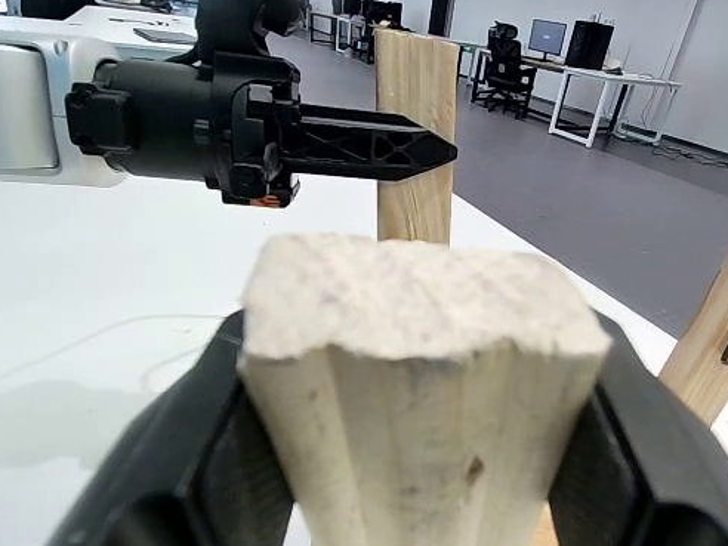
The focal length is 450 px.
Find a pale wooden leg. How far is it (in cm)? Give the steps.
Position in the image: (420, 375)
Edge pixels: (258, 411), (569, 430)
Apparent size = sqrt((569 - 258)^2 + (430 - 411)^2) = 312 px
Real size: about 4.4 cm
Depth = focal length * real size / apparent size = 450 * 4.4 / 312 = 6.3 cm
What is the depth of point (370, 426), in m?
0.063
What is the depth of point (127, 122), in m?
0.171
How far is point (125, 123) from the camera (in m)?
0.169
